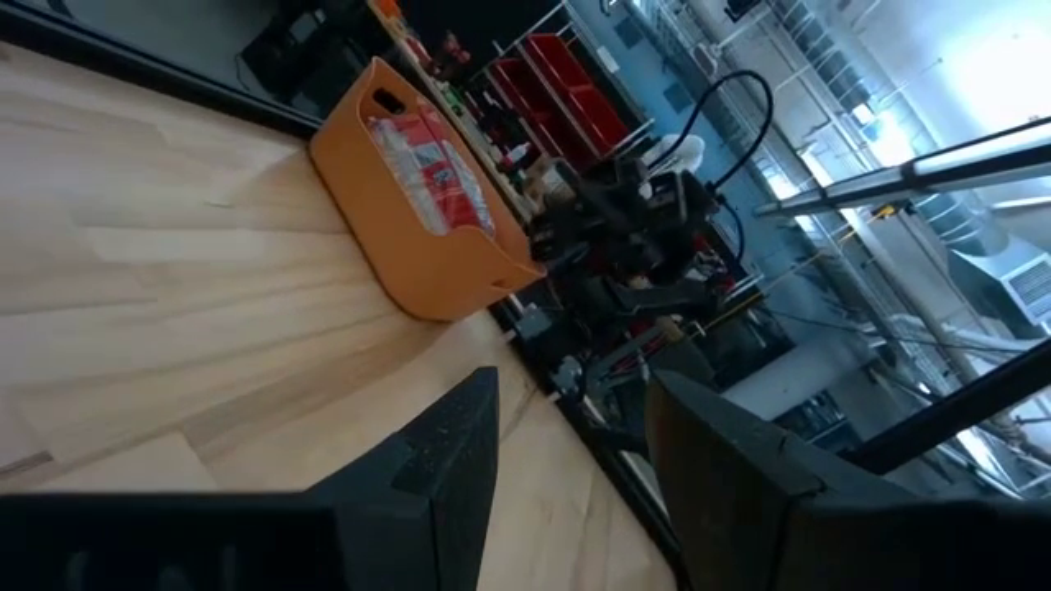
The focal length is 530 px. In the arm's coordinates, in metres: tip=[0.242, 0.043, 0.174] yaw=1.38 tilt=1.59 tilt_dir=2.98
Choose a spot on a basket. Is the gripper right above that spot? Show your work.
Basket: at (394, 245)
Spot straight below the gripper: below the image
Error right in the image ~ -0.041 m
Error up in the image ~ 0.414 m
Image right, in the arm's axes = (cos(yaw), sin(yaw)) = (cos(1.38), sin(1.38)) = (0.190, 0.982)
Image up, in the arm's axes = (-sin(yaw), cos(yaw)) = (-0.982, 0.190)
Move = error right * image right + error up * image up = -0.041 * (0.190, 0.982) + 0.414 * (-0.982, 0.190) = (-0.414, 0.038) m
Target = tip + move = (0.242, 0.043) + (-0.414, 0.038) = (-0.172, 0.081) m
Length of the move = sqrt((-0.414)**2 + 0.038**2) = 0.416 m
Lined up (within 0.02 m)? 0.416 >= 0.02, so no
